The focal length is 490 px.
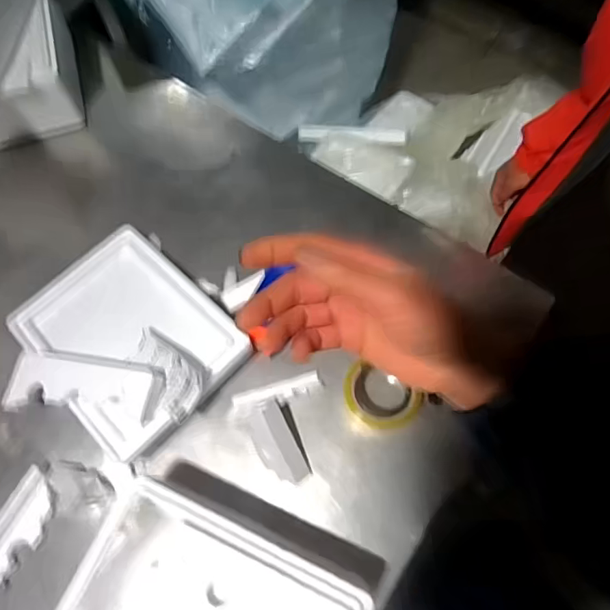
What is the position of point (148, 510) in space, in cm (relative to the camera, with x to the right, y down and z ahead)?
(-16.8, 22.1, 52.3)

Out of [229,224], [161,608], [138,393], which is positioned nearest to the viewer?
[161,608]

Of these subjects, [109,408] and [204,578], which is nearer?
[204,578]

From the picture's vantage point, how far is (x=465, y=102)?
122.6 cm

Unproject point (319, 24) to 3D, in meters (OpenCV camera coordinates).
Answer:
(0.032, -0.617, 1.068)

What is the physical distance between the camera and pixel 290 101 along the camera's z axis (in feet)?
3.845

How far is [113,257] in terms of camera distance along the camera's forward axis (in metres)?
0.737

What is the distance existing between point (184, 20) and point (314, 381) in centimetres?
77.2

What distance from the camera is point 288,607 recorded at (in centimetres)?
48.9

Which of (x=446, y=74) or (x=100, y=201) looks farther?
(x=446, y=74)

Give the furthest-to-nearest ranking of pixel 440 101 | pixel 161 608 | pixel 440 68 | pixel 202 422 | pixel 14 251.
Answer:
pixel 440 68 > pixel 440 101 > pixel 14 251 > pixel 202 422 > pixel 161 608

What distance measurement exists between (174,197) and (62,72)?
261 millimetres

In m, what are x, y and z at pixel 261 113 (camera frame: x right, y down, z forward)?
(-0.102, -0.452, 1.146)

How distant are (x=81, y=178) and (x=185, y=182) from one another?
0.186m

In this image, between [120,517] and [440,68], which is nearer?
[120,517]

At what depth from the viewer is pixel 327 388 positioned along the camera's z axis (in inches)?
26.70

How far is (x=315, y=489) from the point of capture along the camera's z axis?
0.650 metres

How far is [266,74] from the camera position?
1.061m

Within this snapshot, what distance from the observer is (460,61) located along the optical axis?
72.55 inches

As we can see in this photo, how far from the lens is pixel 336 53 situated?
1170mm

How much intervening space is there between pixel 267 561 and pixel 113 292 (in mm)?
431

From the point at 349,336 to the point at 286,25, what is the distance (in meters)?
0.909

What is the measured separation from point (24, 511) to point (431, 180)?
870 millimetres
